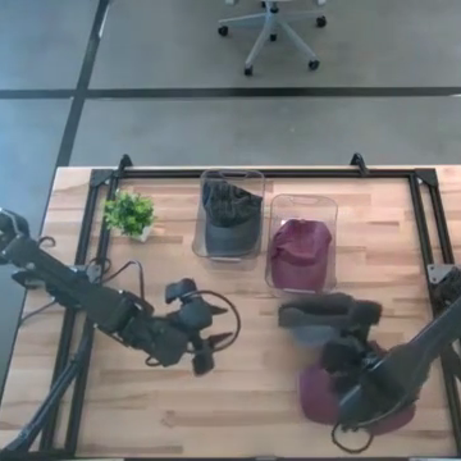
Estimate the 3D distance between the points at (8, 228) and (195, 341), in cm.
38.6
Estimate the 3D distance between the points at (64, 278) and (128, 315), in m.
0.122
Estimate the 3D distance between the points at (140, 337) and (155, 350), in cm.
4.7
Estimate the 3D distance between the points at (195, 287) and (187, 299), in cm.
7.4
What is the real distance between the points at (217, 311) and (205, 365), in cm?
13.1
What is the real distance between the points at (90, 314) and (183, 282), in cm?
19.5
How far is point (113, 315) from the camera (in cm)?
69.1
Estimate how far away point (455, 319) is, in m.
0.604
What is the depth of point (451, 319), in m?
0.605
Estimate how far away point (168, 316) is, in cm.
75.7
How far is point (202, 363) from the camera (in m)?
0.744
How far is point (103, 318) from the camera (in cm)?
68.5
